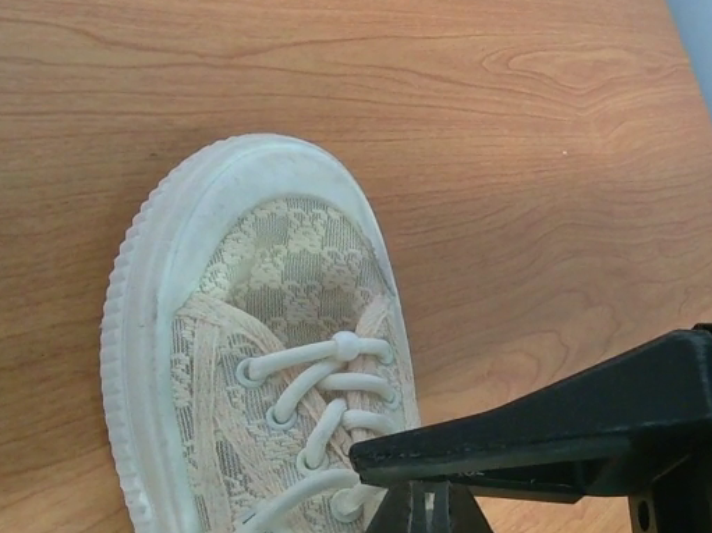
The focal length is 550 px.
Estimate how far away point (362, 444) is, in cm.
12.1
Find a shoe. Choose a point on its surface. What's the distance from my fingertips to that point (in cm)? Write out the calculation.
Where the fingertips would meet: pixel (430, 517), depth: about 9.5 cm
Shoe: pixel (257, 356), depth: about 16.2 cm
Ahead = object depth - fingertip depth = 16.2 - 9.5 = 6.7 cm
Right of the fingertips: about -5.1 cm
Down from the fingertips: about -2.4 cm
Distance = sqrt(ahead^2 + right^2 + down^2) = sqrt(6.7^2 + (-5.1)^2 + (-2.4)^2) = 8.8 cm
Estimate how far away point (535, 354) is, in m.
0.308
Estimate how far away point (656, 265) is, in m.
0.412
